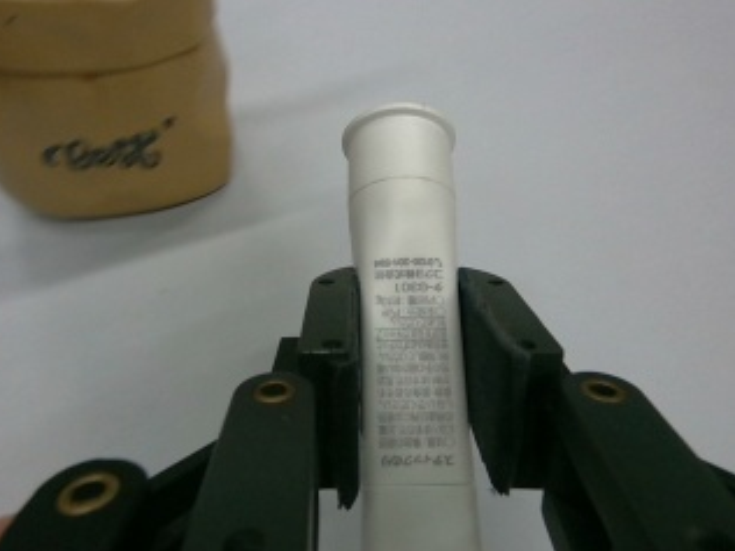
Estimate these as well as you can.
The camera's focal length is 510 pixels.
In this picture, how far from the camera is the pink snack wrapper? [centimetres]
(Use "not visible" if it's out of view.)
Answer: not visible
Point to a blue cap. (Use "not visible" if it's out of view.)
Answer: not visible
How far back from the lens is the spot at (391, 256)? [centimetres]
Answer: 8.9
Find the distance between the cup and the camera. [centimetres]
(Use "not visible" if it's out of view.)
Answer: 14.0
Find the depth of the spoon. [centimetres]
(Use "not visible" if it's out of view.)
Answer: not visible
Which is closer to the camera if you compare the white tube and the spot at (719, 524)? (Use "not visible" if it's out of view.)
Answer: spot at (719, 524)
